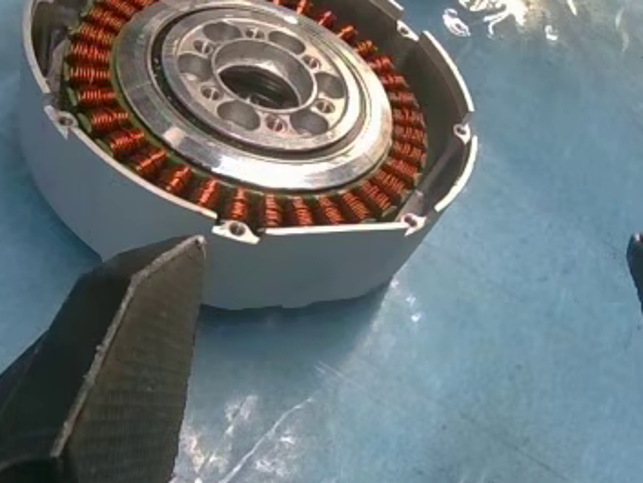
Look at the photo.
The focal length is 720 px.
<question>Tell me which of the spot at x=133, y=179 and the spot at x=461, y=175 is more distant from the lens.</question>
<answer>the spot at x=461, y=175</answer>
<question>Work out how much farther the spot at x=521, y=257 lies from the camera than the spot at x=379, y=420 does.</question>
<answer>4 cm</answer>
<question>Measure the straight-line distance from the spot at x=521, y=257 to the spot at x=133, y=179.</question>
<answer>11 cm</answer>
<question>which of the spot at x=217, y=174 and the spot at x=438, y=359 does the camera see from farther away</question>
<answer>the spot at x=438, y=359</answer>
